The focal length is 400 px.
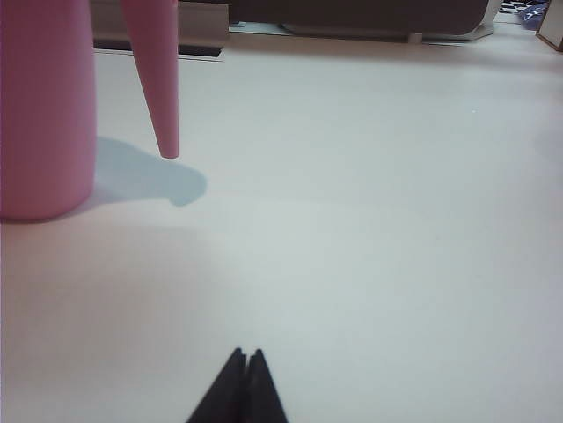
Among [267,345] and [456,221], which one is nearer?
[267,345]

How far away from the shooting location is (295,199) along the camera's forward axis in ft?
1.11

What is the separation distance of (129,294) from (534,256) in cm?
28.6

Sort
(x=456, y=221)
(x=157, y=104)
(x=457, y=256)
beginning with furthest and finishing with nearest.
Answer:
(x=456, y=221) > (x=457, y=256) > (x=157, y=104)

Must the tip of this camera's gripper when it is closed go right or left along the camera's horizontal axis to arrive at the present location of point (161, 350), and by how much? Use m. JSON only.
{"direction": "left", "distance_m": 0.061}

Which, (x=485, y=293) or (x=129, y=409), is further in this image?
(x=485, y=293)

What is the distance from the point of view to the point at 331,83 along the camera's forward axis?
0.56m

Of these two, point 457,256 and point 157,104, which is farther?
point 457,256

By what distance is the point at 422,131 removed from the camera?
0.45 metres

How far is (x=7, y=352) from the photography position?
21.8 cm

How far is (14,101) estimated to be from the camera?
0.790 ft

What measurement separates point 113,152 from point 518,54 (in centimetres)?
67.9

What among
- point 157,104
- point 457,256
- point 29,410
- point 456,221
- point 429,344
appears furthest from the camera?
point 456,221

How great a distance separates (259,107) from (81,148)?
23.9 centimetres

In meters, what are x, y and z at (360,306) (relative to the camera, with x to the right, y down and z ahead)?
(0.047, 0.061, 0.253)

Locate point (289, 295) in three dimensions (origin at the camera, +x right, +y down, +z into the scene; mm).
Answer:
(2, 55, 258)

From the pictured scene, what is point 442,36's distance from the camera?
72.3cm

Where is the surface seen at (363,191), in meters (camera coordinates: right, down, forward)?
(0.068, -0.016, 0.353)

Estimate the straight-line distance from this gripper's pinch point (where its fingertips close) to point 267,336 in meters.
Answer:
0.14

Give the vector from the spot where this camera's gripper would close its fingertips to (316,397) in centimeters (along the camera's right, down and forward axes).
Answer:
(2.4, 5.9, 11.0)

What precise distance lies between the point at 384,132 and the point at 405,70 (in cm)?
21.7

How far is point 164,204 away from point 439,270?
216 millimetres

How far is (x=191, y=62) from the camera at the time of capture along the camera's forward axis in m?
0.60

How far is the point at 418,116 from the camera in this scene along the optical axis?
18.88 inches

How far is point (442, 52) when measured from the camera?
681 mm

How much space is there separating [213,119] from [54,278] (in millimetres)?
250

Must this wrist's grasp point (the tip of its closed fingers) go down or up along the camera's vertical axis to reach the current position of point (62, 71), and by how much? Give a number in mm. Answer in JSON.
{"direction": "up", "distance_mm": 122}
